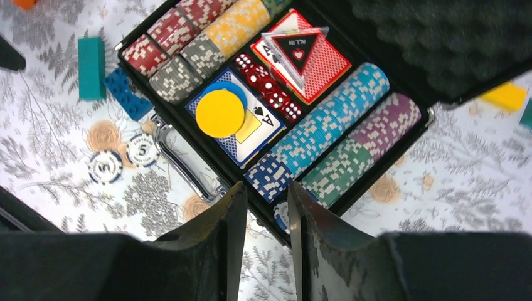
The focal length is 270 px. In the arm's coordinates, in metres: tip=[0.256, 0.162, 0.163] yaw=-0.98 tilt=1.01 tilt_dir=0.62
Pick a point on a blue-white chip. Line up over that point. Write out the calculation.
Blue-white chip: at (106, 166)
Spot straight below the gripper: (272, 188)
Offset right in the image ~ -0.195 m
Offset up in the image ~ 0.025 m
Image right, in the arm's axes = (cos(yaw), sin(yaw)) = (cos(-0.98), sin(-0.98)) = (0.557, -0.830)
Image up, in the arm's axes = (-sin(yaw), cos(yaw)) = (0.830, 0.557)
Move = offset right * image right + offset up * image up = -0.195 * (0.557, -0.830) + 0.025 * (0.830, 0.557) = (-0.088, 0.176) m
Goal = tip + move = (0.256, 0.162) + (-0.088, 0.176) = (0.168, 0.338) m
Distance to move = sqrt((-0.088)**2 + 0.176**2) = 0.197 m
Lined up already (within 0.02 m)? 0.197 >= 0.02, so no
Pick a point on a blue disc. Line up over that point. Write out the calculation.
Blue disc: at (228, 86)
Spot straight below the gripper: (272, 188)
Offset right in the image ~ -0.047 m
Offset up in the image ~ 0.107 m
Image right, in the arm's axes = (cos(yaw), sin(yaw)) = (cos(-0.98), sin(-0.98)) = (0.557, -0.830)
Image up, in the arm's axes = (-sin(yaw), cos(yaw)) = (0.830, 0.557)
Move = offset right * image right + offset up * image up = -0.047 * (0.557, -0.830) + 0.107 * (0.830, 0.557) = (0.063, 0.099) m
Goal = tip + move = (0.256, 0.162) + (0.063, 0.099) = (0.319, 0.261) m
Distance to move = sqrt(0.063**2 + 0.099**2) = 0.117 m
Lined up already (within 0.02 m)? 0.117 >= 0.02, so no
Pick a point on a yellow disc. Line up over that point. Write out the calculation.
Yellow disc: at (220, 114)
Spot straight below the gripper: (272, 188)
Offset right in the image ~ -0.053 m
Offset up in the image ~ 0.075 m
Image right, in the arm's axes = (cos(yaw), sin(yaw)) = (cos(-0.98), sin(-0.98)) = (0.557, -0.830)
Image up, in the arm's axes = (-sin(yaw), cos(yaw)) = (0.830, 0.557)
Move = offset right * image right + offset up * image up = -0.053 * (0.557, -0.830) + 0.075 * (0.830, 0.557) = (0.033, 0.086) m
Goal = tip + move = (0.256, 0.162) + (0.033, 0.086) = (0.289, 0.248) m
Distance to move = sqrt(0.033**2 + 0.086**2) = 0.092 m
Lined up already (within 0.02 m)? 0.092 >= 0.02, so no
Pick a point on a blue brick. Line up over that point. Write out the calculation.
Blue brick: at (137, 106)
Spot straight below the gripper: (272, 188)
Offset right in the image ~ -0.156 m
Offset up in the image ~ 0.094 m
Image right, in the arm's axes = (cos(yaw), sin(yaw)) = (cos(-0.98), sin(-0.98)) = (0.557, -0.830)
Image up, in the arm's axes = (-sin(yaw), cos(yaw)) = (0.830, 0.557)
Move = offset right * image right + offset up * image up = -0.156 * (0.557, -0.830) + 0.094 * (0.830, 0.557) = (-0.009, 0.182) m
Goal = tip + move = (0.256, 0.162) + (-0.009, 0.182) = (0.247, 0.344) m
Distance to move = sqrt((-0.009)**2 + 0.182**2) = 0.182 m
Lined up already (within 0.02 m)? 0.182 >= 0.02, so no
